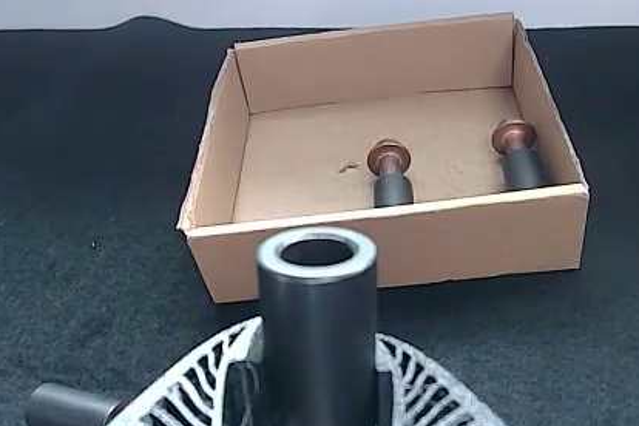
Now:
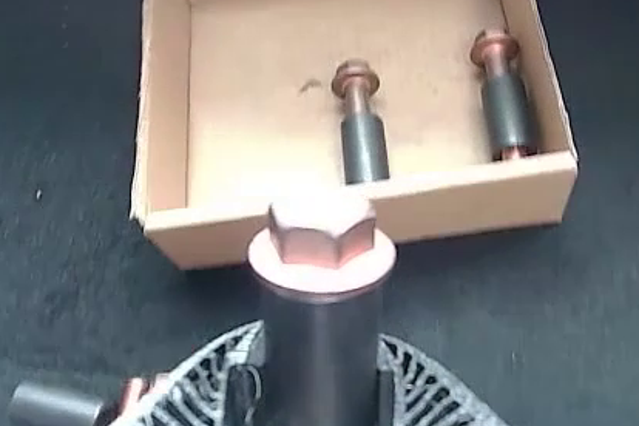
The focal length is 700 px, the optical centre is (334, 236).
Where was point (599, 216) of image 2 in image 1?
[618, 267]
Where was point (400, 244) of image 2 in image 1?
[424, 284]
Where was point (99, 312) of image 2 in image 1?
[130, 338]
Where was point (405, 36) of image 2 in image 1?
[436, 133]
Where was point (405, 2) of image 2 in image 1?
[437, 111]
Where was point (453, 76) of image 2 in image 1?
[477, 161]
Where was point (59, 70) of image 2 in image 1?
[129, 159]
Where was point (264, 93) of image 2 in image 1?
[307, 172]
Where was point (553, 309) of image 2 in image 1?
[574, 341]
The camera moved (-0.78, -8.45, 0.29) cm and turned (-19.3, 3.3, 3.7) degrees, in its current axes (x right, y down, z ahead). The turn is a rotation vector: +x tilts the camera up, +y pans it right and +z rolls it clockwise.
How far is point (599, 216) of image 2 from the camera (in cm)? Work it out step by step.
In image 1: (618, 267)
Lens distortion: small
With the camera's turn undone = (618, 267) rotated by (19.3, -3.3, -3.7) degrees = (578, 9)
Disparity in y = 9 - 216 = -207 px
Pixels from centre = 9 - 236 = -227 px
Depth = (focal length × move down - pixels from centre × move ahead) / disparity = (700 × (-8.45) - (-227) × 0.29) / (-207) = (-5915 - (-65.83)) / (-207) = -5849.17 / (-207) = 28.3 cm
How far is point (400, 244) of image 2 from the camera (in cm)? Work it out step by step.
In image 1: (424, 284)
Lens distortion: small
With the camera's turn undone = (424, 284) rotated by (19.3, -3.3, -3.7) degrees = (381, 39)
Disparity in y = 39 - 244 = -205 px
Pixels from centre = 39 - 236 = -197 px
Depth = (focal length × move down - pixels from centre × move ahead) / disparity = (700 × (-8.45) - (-197) × 0.29) / (-205) = (-5915 - (-57.13)) / (-205) = -5857.87 / (-205) = 28.6 cm
